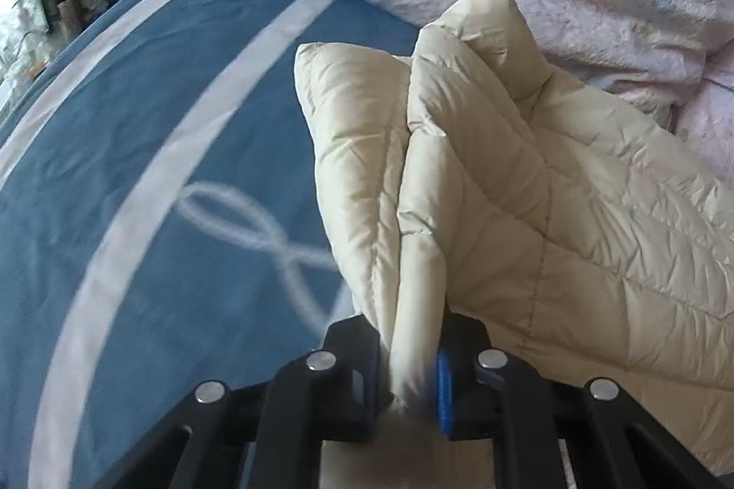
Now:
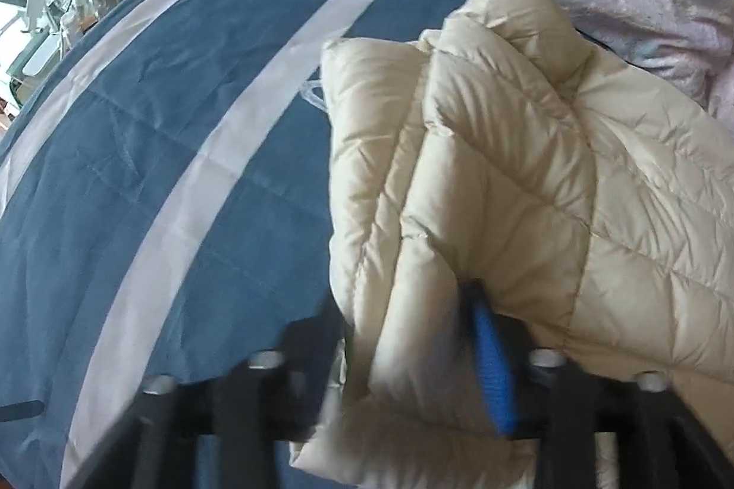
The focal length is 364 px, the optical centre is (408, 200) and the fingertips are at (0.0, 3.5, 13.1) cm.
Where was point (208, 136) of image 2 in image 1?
[93, 255]
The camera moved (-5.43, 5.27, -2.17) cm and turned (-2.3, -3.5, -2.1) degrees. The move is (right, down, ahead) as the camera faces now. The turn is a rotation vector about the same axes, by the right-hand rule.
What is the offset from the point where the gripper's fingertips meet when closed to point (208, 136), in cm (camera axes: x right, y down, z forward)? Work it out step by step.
Match in image 1: (93, 255)
Lens distortion: too large to triangulate
Depth ≈ 17.0 cm
Right of the camera ≈ -10.6 cm
Down from the camera ≈ -3.4 cm
Offset = (right, down, depth) - fingertips = (-10.6, -3.4, 17.0) - (0.0, 3.5, 13.1) = (-10.6, -6.9, 3.9) cm
Is that point where the fingertips would close? no
